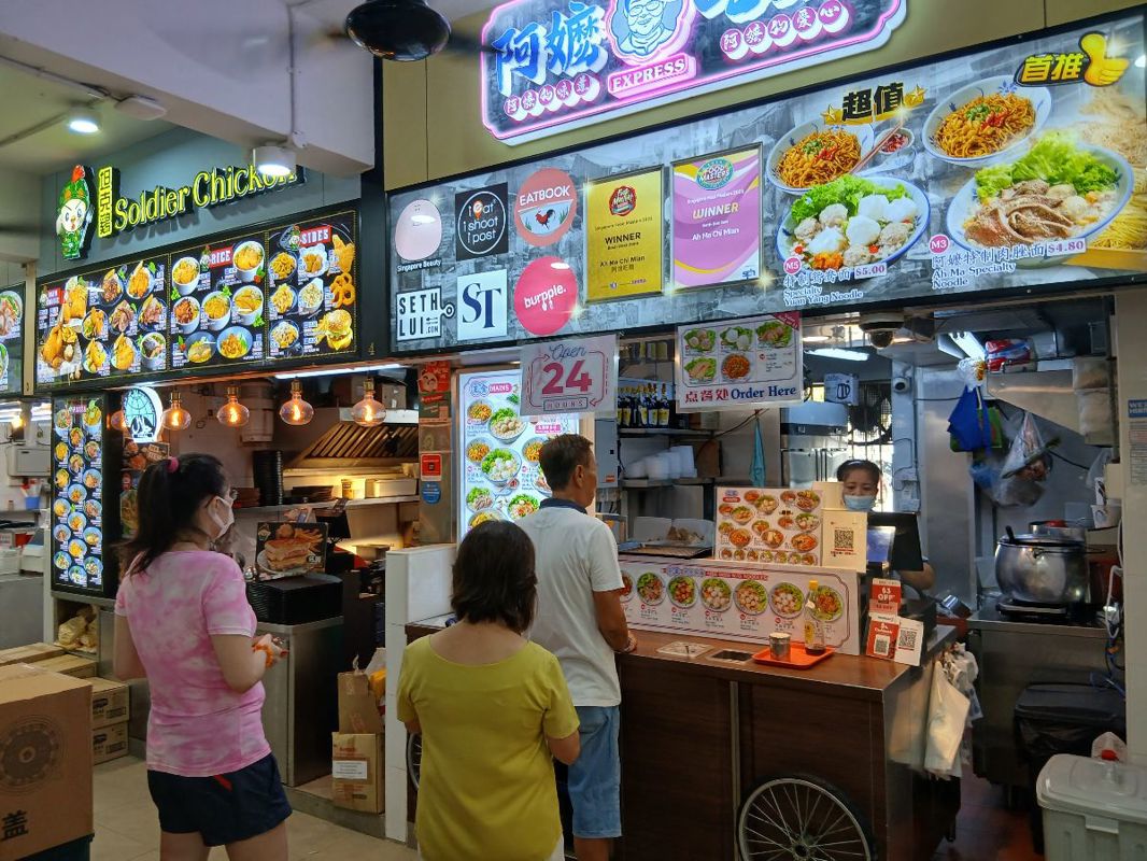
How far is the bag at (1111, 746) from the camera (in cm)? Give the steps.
Endpoints: (1091, 749), (1126, 749)
Actual size ≈ 10.8 cm
Size in the image = 1126 - 1091 = 35 px
Focal length ≈ 860 px
Distance from the camera = focal length * actual size / size in the image = 860 * 10.8 / 35 = 265.4 cm
